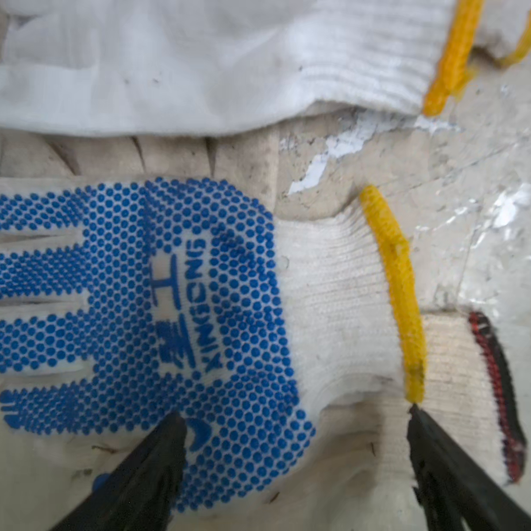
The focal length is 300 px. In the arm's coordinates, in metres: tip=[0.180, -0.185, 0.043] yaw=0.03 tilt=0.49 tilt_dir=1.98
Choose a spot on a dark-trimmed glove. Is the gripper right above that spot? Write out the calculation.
Dark-trimmed glove: pixel (452, 367)
Spot straight below the gripper: (309, 402)
Gap right in the image ≈ 0.054 m
Gap up in the image ≈ 0.010 m
Image right, in the arm's axes = (cos(yaw), sin(yaw)) = (cos(0.03), sin(0.03)) = (1.000, 0.030)
Image up, in the arm's axes = (-sin(yaw), cos(yaw)) = (-0.030, 1.000)
Move = gap right × image right + gap up × image up = 0.054 × (1.000, 0.030) + 0.010 × (-0.030, 1.000) = (0.054, 0.012) m
New position = tip + move = (0.180, -0.185) + (0.054, 0.012) = (0.234, -0.173) m
Distance to move = √(0.054² + 0.012²) = 0.055 m
Lined up (within 0.02 m)? 0.055 ≥ 0.02, so no
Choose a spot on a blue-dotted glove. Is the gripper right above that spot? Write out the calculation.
Blue-dotted glove: pixel (154, 322)
Spot straight below the gripper: (309, 402)
Gap right in the image ≈ -0.063 m
Gap up in the image ≈ 0.027 m
Image right, in the arm's axes = (cos(yaw), sin(yaw)) = (cos(0.03), sin(0.03)) = (1.000, 0.030)
Image up, in the arm's axes = (-sin(yaw), cos(yaw)) = (-0.030, 1.000)
Move = gap right × image right + gap up × image up = -0.063 × (1.000, 0.030) + 0.027 × (-0.030, 1.000) = (-0.064, 0.025) m
New position = tip + move = (0.180, -0.185) + (-0.064, 0.025) = (0.116, -0.160) m
Distance to move = √((-0.064)² + 0.025²) = 0.069 m
Lined up (within 0.02 m)? 0.069 ≥ 0.02, so no
